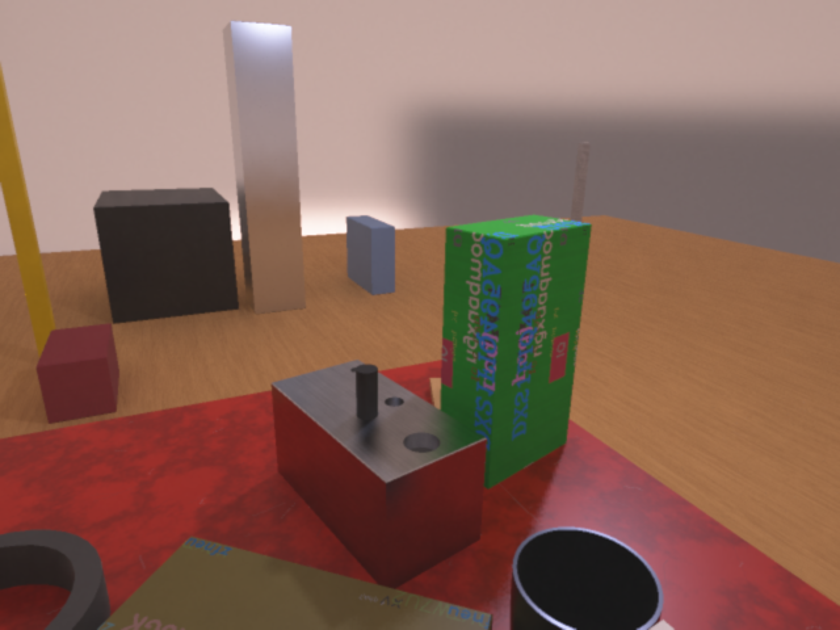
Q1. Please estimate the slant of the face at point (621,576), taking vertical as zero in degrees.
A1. 1 deg

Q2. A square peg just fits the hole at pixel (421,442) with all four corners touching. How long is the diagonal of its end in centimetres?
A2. 1.9 centimetres

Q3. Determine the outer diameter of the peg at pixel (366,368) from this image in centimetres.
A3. 1.2 centimetres

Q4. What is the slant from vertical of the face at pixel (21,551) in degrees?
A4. 2 deg

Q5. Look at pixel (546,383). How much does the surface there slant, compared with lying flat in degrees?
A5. 90 deg

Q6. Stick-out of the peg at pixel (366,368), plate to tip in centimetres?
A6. 2.8 centimetres

